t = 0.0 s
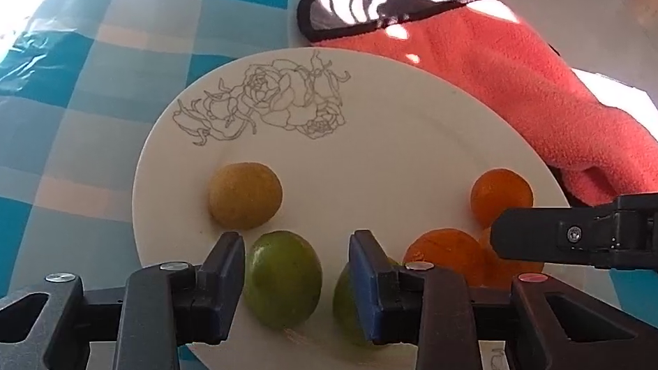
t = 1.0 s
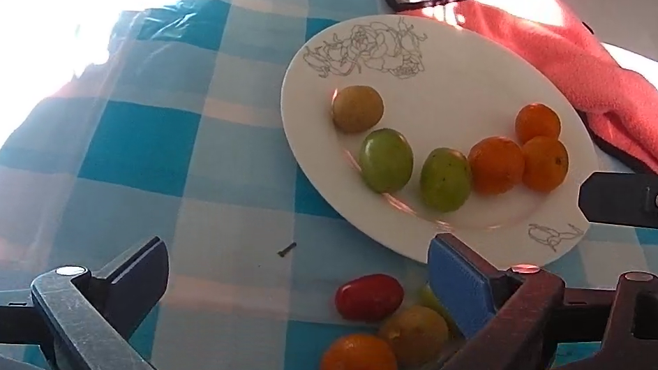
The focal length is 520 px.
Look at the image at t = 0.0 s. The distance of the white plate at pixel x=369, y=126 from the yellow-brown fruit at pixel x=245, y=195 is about 10 centimeters.
